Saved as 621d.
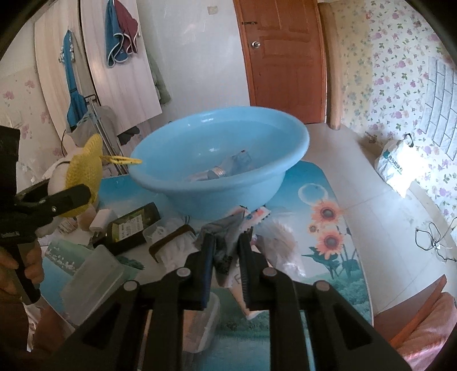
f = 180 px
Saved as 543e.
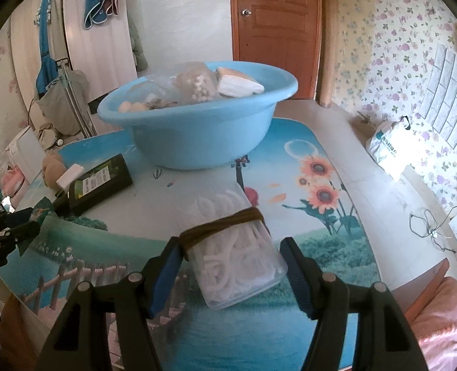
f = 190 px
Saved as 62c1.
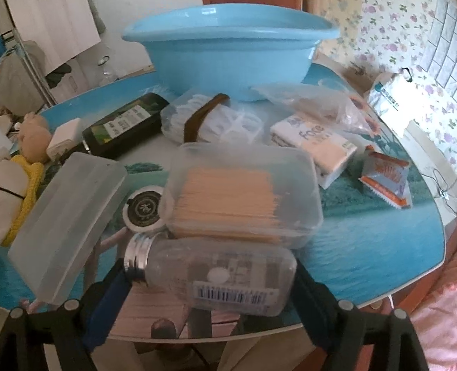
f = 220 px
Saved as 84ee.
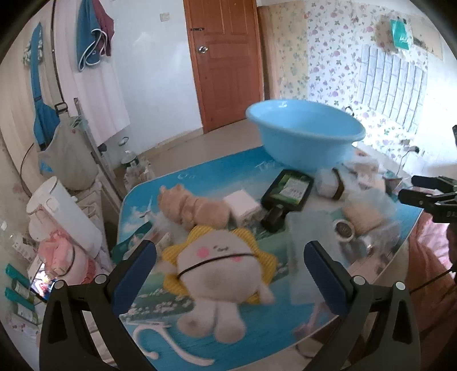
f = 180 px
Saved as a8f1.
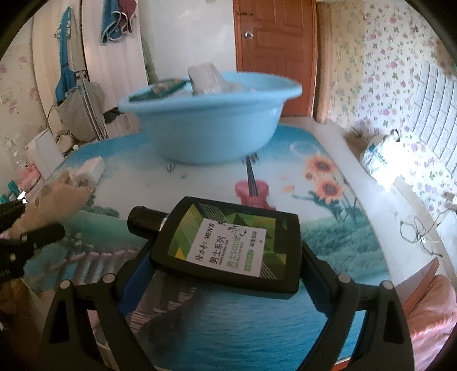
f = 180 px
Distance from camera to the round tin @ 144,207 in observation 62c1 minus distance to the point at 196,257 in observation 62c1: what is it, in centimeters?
From the viewpoint, the round tin @ 144,207 in observation 62c1 is farther than the point at 196,257 in observation 62c1 by approximately 5.0 centimetres.
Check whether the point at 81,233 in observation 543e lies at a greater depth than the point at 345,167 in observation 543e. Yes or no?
No.
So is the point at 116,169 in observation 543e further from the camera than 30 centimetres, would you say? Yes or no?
No.
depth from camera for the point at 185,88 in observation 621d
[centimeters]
The point at 185,88 in observation 621d is at a depth of 130.0 centimetres.
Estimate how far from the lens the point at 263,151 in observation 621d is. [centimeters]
In camera coordinates, the point at 263,151 in observation 621d has a depth of 28.7 centimetres.
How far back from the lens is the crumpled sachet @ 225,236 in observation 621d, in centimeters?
Along the camera's viewing axis, the crumpled sachet @ 225,236 in observation 621d is 11.2 centimetres out.
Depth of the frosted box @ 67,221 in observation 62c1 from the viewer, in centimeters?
The distance from the camera to the frosted box @ 67,221 in observation 62c1 is 11.0 centimetres.
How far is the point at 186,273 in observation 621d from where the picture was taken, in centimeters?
The z-distance from the camera to the point at 186,273 in observation 621d is 7.6 centimetres.
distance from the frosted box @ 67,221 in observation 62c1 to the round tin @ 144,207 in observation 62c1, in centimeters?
The 3D distance between the frosted box @ 67,221 in observation 62c1 and the round tin @ 144,207 in observation 62c1 comes to 5.6 centimetres.
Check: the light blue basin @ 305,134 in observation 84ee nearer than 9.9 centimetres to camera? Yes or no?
No.
